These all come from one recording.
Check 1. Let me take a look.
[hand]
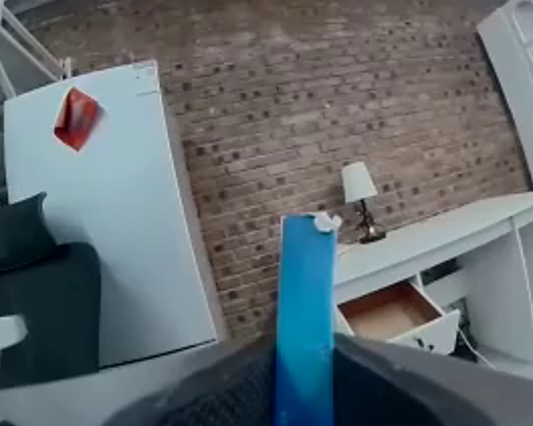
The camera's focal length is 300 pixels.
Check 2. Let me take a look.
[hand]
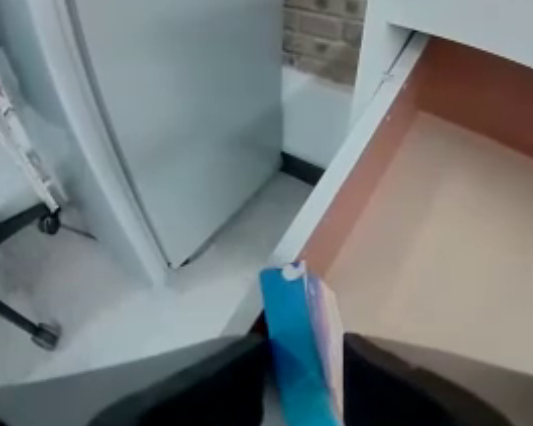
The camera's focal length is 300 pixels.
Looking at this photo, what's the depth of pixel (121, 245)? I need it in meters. 0.66
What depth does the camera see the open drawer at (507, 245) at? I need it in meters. 0.20
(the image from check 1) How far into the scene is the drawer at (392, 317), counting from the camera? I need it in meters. 0.99
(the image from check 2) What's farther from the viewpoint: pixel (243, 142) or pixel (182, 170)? pixel (243, 142)
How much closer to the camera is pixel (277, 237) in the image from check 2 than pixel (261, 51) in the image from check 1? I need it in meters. 0.65
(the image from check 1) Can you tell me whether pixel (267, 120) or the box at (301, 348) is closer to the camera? box at (301, 348)
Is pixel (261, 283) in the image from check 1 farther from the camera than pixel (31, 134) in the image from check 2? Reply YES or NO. YES
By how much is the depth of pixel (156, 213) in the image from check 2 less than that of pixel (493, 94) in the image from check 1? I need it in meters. 1.04
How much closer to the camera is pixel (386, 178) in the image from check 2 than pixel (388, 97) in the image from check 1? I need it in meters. 1.33
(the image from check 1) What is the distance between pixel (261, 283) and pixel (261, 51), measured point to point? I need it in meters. 1.20
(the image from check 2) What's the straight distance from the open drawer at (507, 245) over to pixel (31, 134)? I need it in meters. 0.91
